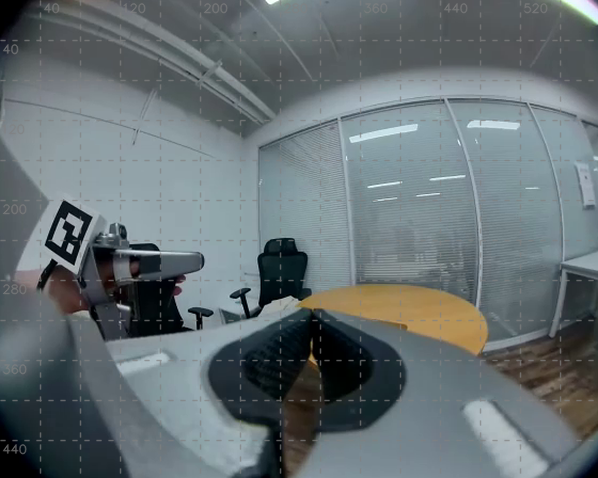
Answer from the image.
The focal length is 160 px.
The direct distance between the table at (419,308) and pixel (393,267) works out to 60.0 centimetres.
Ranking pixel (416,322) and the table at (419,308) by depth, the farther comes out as the table at (419,308).
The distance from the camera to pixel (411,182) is 111.2 centimetres.
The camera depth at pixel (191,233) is 149.0 centimetres.
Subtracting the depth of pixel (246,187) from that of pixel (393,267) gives -80.0 centimetres.
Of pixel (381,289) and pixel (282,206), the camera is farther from pixel (282,206).
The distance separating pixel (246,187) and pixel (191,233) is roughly 90.8 centimetres.
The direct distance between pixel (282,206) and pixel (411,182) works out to 129.9 centimetres.
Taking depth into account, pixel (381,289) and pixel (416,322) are 53.4 centimetres apart.
